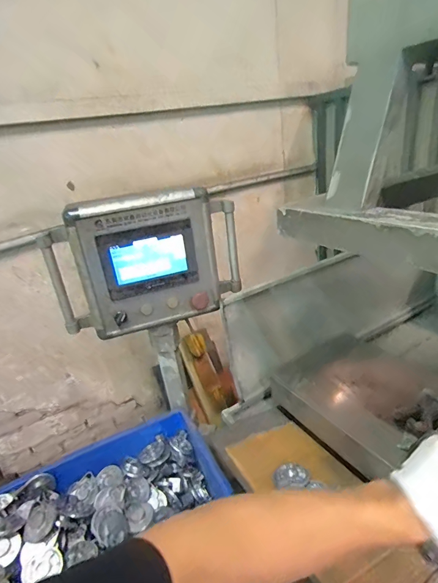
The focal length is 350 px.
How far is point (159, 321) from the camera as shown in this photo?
813 millimetres

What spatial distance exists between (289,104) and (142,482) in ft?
5.662

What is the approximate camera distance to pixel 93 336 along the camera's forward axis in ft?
4.825

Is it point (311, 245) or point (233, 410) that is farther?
point (311, 245)

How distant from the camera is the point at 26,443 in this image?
1511mm

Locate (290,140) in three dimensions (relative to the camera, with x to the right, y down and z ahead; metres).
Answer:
(0.363, -0.764, 1.759)

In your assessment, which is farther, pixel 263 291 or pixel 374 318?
pixel 374 318

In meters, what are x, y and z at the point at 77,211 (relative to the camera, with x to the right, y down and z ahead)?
(-0.271, -0.153, 0.666)

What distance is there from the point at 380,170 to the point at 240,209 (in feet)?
4.311

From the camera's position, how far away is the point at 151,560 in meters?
0.311

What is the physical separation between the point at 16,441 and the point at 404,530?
5.316 feet

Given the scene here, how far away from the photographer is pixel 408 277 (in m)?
0.966

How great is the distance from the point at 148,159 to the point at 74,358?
90.1 cm

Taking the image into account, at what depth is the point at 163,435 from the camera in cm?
86.6

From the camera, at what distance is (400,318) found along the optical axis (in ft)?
3.547

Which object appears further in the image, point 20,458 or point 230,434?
point 20,458

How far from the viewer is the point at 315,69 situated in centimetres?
170.4

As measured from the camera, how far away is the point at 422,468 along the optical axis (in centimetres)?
33.4

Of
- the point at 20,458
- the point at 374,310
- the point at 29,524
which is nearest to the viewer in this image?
the point at 29,524

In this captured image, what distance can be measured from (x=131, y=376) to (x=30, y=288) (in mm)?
622

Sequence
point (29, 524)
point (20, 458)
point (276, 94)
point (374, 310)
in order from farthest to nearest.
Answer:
point (276, 94), point (20, 458), point (374, 310), point (29, 524)

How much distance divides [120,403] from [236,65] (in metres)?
1.661

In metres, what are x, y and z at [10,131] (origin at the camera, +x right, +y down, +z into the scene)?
(-0.626, -0.481, 1.045)
